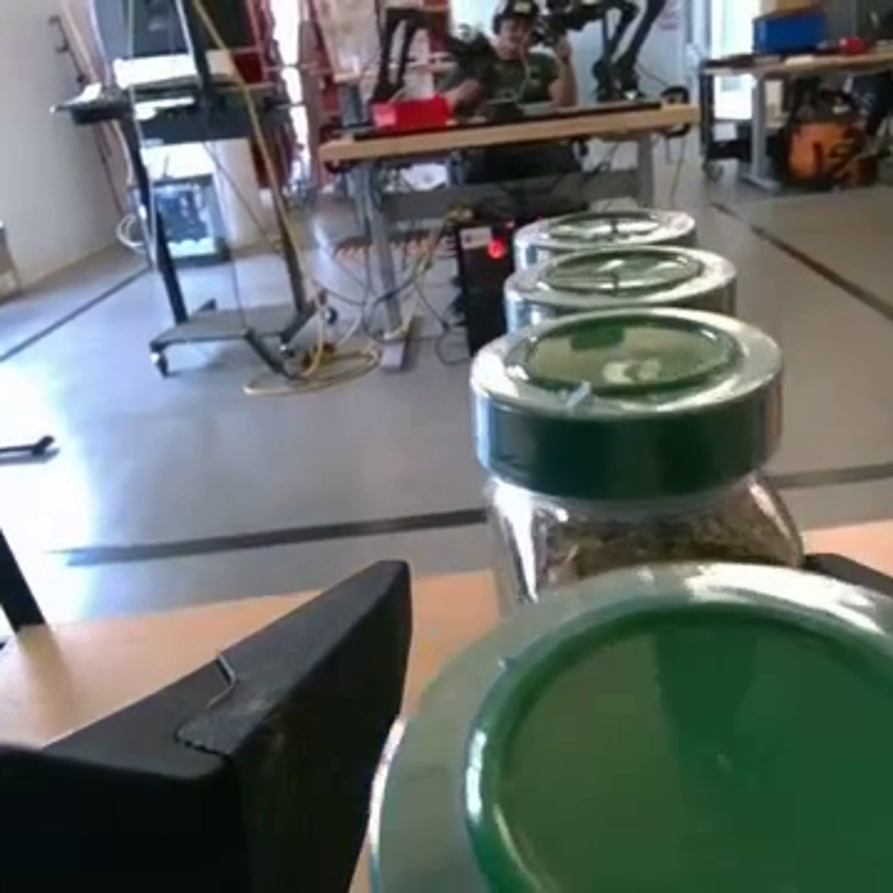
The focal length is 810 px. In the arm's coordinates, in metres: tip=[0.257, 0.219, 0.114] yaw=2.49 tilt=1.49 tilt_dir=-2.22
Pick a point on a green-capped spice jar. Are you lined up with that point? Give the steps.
Green-capped spice jar: pixel (626, 395)
Going straight down, the gripper lands at: (598, 593)
Offset right in the image ≈ 0.005 m
Offset up in the image ≈ 0.007 m
Image right, in the arm's axes = (cos(yaw), sin(yaw)) = (cos(2.49), sin(2.49)) = (-0.795, 0.606)
Image up, in the arm's axes = (-sin(yaw), cos(yaw)) = (-0.606, -0.795)
Move = offset right × image right + offset up × image up = 0.005 × (-0.795, 0.606) + 0.007 × (-0.606, -0.795) = (-0.008, -0.003) m
Goal = tip + move = (0.257, 0.219) + (-0.008, -0.003) = (0.249, 0.216) m
Distance to move = √((-0.008)² + (-0.003)²) = 0.009 m
Lined up (within 0.02 m)? 0.009 < 0.02, so yes
